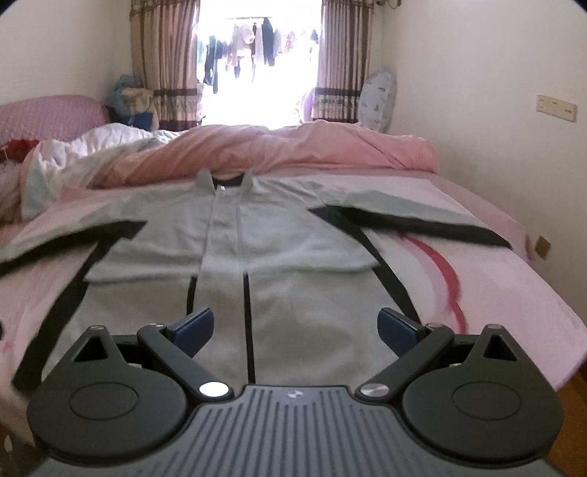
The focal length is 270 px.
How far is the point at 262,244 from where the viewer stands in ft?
1.467

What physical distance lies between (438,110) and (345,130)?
3.687ft

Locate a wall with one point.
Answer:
(514, 109)

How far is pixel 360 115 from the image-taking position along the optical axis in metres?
2.434

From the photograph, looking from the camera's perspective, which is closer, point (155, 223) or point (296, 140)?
point (155, 223)

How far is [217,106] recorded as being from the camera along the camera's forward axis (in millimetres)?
2914

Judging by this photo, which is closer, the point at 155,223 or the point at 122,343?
the point at 122,343

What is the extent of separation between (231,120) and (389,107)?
1751mm

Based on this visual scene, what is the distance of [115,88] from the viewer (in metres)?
1.977

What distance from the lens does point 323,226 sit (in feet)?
1.681

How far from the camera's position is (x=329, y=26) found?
2.025 meters

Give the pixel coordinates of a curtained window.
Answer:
(256, 55)

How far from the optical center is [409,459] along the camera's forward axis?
3.5 centimetres

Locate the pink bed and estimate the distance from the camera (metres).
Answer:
(495,293), 0.360 metres

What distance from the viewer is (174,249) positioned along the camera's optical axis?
411mm

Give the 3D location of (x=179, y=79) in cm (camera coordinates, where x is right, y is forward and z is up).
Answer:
(-107.4, 202.9, 155.2)

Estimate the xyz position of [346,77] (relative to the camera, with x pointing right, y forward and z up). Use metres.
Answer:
(0.502, 2.297, 1.661)

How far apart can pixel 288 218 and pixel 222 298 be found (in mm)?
246

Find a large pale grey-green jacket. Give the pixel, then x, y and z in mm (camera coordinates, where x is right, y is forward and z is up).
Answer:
(293, 239), at (-3, 472, 12)

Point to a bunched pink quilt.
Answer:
(312,146)

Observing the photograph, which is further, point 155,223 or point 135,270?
point 155,223

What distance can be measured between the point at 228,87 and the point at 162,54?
3.880ft
